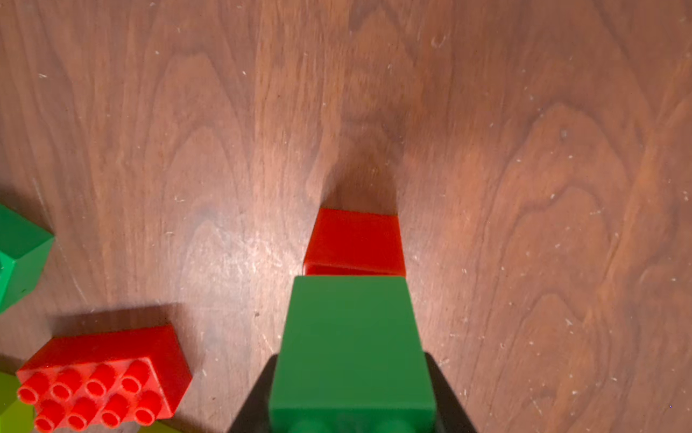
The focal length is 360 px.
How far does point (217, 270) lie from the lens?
0.531ft

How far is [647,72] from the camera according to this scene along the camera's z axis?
0.400ft

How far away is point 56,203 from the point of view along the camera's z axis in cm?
15.2

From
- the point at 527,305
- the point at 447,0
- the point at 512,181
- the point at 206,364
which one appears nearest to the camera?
the point at 447,0

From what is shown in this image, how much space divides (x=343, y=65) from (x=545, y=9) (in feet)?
0.236

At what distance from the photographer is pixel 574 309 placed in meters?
0.162

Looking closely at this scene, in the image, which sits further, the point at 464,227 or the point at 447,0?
the point at 464,227

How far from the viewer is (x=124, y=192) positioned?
149mm

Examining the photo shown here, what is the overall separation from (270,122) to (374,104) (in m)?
0.040

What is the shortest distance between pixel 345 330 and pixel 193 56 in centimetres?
10.3

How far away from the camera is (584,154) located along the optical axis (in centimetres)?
13.5

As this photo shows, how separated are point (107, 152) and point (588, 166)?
0.187 meters

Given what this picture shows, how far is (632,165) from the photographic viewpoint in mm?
135

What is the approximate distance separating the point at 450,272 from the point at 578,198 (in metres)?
0.058

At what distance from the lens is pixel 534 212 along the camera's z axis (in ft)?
0.475

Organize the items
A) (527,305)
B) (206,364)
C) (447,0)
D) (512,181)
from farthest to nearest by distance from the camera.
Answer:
1. (206,364)
2. (527,305)
3. (512,181)
4. (447,0)

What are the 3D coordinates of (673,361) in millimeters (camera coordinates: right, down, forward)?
(149, 60, 171)

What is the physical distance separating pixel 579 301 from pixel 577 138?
0.226 ft

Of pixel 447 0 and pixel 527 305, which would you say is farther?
pixel 527 305

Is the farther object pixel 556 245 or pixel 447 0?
pixel 556 245

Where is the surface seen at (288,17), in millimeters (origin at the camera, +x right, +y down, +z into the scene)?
(-20, -65, 120)

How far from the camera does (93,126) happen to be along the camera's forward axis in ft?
0.454

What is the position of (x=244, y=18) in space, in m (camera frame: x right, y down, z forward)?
(-0.036, -0.065, 0.120)
